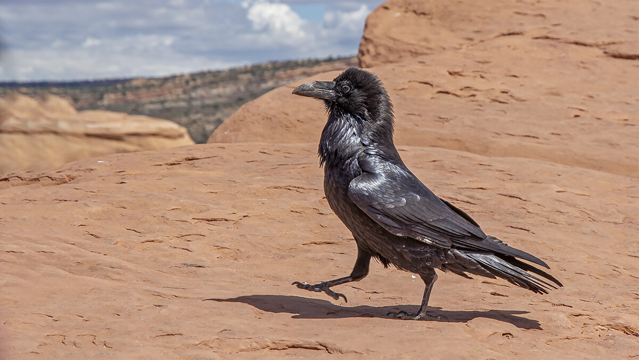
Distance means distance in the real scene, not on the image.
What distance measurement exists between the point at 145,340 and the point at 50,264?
67.9 inches

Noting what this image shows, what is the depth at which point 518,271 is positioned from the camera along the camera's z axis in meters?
4.11

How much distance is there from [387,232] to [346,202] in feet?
1.21

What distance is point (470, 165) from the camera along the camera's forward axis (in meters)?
8.34

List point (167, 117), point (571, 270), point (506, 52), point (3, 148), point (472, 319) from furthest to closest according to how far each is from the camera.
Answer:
point (167, 117)
point (3, 148)
point (506, 52)
point (571, 270)
point (472, 319)

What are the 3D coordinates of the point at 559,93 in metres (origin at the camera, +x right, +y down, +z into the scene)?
(4.87, -1.75, 11.64)

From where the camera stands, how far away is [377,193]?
4062mm

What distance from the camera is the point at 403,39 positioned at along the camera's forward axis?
15.5 metres

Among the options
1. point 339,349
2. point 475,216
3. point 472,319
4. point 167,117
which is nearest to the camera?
point 339,349

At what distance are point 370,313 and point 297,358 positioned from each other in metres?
1.07

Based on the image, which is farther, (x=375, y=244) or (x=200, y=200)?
(x=200, y=200)

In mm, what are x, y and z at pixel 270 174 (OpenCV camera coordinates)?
(-669, -72, 7809)

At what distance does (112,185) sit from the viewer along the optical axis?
23.7 feet

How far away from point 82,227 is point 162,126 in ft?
51.7

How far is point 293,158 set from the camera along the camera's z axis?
335 inches

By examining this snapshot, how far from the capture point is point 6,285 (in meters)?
4.00

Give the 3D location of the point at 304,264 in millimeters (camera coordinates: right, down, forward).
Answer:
(-143, 826, 5609)

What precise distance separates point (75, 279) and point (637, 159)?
8564 millimetres

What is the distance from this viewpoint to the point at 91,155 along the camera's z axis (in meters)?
20.3

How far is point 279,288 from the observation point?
489 centimetres

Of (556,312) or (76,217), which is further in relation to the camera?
(76,217)

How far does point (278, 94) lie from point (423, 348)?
29.0ft

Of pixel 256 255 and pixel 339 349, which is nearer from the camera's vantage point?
pixel 339 349
